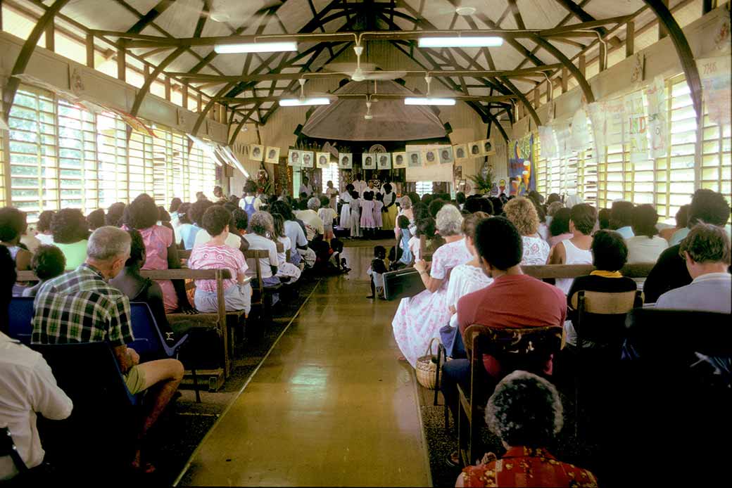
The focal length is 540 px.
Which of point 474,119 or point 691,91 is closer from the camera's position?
point 691,91

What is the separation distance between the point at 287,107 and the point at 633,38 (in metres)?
11.7

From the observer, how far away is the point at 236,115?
15.8 m

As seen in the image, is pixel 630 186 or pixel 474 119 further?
pixel 474 119

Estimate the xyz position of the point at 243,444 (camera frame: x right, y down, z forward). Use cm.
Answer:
(-64, 104, 284)

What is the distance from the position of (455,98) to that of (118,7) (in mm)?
6297

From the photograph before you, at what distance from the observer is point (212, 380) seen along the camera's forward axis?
3.72 meters

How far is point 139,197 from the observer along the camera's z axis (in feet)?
13.3

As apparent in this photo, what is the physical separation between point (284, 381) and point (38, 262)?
6.07 ft

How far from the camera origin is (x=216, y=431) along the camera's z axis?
3.03m

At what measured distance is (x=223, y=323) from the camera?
12.5 feet

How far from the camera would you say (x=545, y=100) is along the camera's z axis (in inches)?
471

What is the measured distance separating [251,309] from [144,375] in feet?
8.07

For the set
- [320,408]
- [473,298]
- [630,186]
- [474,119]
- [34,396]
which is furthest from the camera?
[474,119]

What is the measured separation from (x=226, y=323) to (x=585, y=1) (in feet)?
22.1

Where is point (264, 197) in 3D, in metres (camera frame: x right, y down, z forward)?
(-1.75, -0.79, 9.35)

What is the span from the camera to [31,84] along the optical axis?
614 cm

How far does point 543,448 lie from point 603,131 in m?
6.48

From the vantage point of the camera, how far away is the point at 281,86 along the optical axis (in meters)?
15.6

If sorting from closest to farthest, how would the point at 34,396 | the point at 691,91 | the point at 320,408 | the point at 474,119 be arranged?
the point at 34,396 → the point at 320,408 → the point at 691,91 → the point at 474,119

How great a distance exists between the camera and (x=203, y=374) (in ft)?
12.1

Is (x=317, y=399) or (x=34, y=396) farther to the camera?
(x=317, y=399)

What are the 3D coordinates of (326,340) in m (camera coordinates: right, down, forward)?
(-0.36, 0.87, 4.88)
